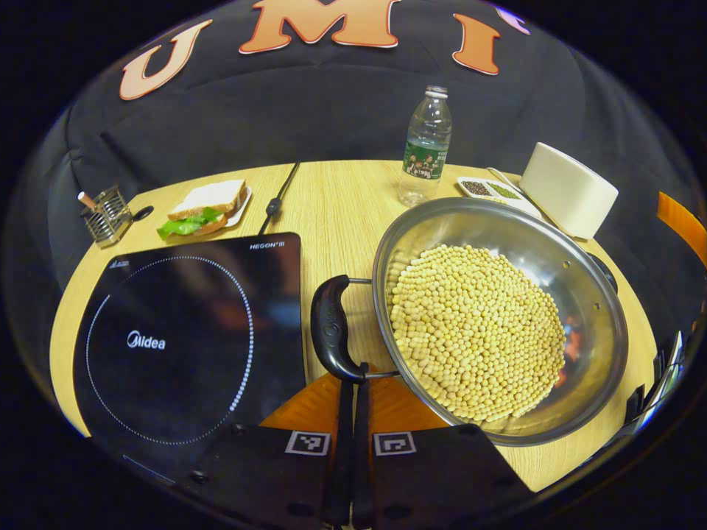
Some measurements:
Estimate the distance between the camera and the spot at pixel <355, 271>.
a. 25.3 cm
b. 96.0 cm
c. 49.2 cm
-> a.
Seen from the camera, which is farther off, the black induction cooktop at <189, 330> or the wide stainless-steel pot at <501, 316>?
a. the black induction cooktop
b. the wide stainless-steel pot
-> b.
How far does the camera sit from the spot at pixel <489, 369>?
a. 26.7 cm
b. 16.2 cm
-> b.
Judge whether the spot at pixel <330, 185> lies more than 30 cm away from the camera.
a. Yes
b. No
-> a.
How far does the camera sit from the spot at pixel <374, 207>?
a. 20.5 cm
b. 59.7 cm
c. 35.0 cm
-> c.
